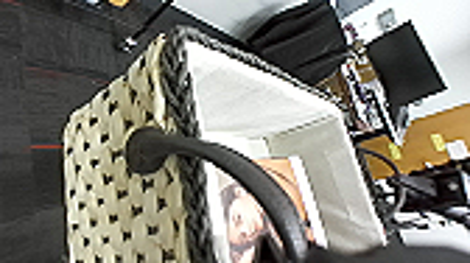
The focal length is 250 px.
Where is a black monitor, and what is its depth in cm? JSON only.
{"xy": [404, 65], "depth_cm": 182.7}
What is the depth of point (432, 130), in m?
4.052
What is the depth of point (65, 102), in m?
1.016
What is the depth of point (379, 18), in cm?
231.7
